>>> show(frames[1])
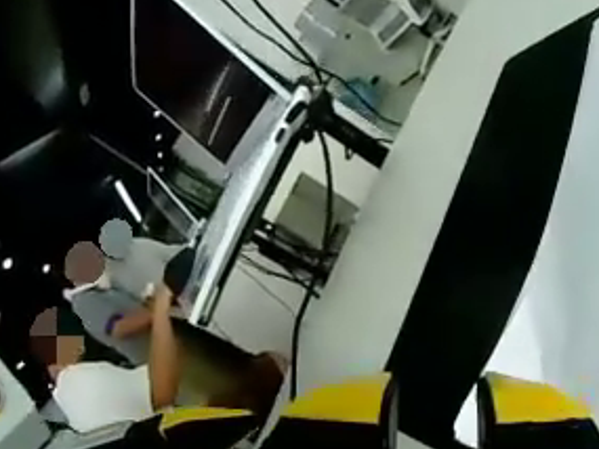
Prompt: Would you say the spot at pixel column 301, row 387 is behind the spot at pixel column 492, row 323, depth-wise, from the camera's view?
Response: yes

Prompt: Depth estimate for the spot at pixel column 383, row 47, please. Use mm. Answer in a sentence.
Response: It's 3156 millimetres away.

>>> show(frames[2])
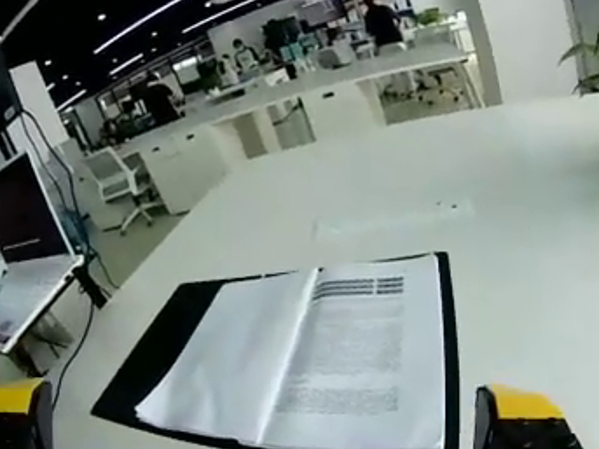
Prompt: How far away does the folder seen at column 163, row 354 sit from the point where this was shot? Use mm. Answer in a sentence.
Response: I'd say 520 millimetres.

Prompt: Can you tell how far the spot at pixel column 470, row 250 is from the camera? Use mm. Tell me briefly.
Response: Looks like 505 millimetres.

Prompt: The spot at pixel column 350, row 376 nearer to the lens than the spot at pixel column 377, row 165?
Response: yes

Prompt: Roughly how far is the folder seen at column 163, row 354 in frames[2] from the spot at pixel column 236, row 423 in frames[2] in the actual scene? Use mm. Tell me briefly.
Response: 215 millimetres

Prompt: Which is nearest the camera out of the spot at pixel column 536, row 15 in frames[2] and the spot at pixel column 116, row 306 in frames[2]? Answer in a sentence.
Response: The spot at pixel column 116, row 306 in frames[2] is the nearer one.

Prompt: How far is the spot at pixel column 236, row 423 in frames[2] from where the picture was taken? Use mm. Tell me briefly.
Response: About 361 millimetres from the camera.

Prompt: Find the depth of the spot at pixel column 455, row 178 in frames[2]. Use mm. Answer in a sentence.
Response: The depth is 707 millimetres.

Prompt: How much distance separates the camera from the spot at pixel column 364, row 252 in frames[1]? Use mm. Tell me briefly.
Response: 436 millimetres or so.

